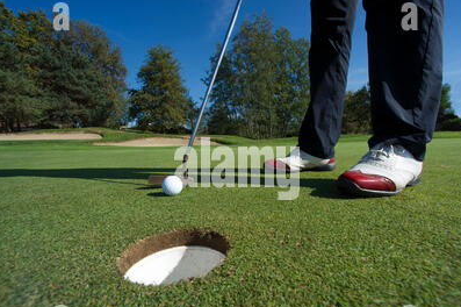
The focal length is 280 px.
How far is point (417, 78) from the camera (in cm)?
29.1
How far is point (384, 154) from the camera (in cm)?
33.7
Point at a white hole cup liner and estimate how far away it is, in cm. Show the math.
Location: (174, 265)
Edges: (124, 276), (224, 255)
Span in the image = √((224 − 124)² + (276 − 255)²) = 102 px
Actual span ≈ 10.3 cm
Depth = focal length × actual span / span in the image = 280 × 10.3 / 102 = 28.3 cm
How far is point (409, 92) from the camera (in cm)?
30.0
